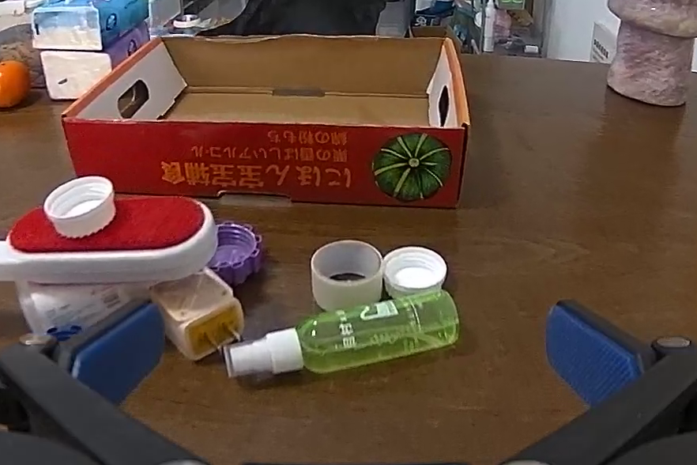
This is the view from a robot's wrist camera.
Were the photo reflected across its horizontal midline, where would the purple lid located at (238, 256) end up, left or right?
left
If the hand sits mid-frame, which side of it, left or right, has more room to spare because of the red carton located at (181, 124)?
right
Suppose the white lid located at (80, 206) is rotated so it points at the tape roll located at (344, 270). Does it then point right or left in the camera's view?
right
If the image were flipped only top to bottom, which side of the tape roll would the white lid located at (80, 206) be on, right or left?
left
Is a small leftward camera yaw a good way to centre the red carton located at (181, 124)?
yes
